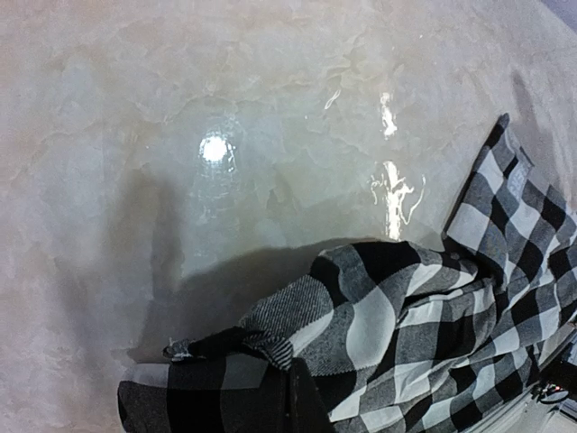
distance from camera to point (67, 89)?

Approximately 157 millimetres

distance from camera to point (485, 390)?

Approximately 292 millimetres

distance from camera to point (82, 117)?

Approximately 164 millimetres

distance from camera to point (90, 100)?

Approximately 164 millimetres

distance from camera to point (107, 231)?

Approximately 178 millimetres

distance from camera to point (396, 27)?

Approximately 229 millimetres

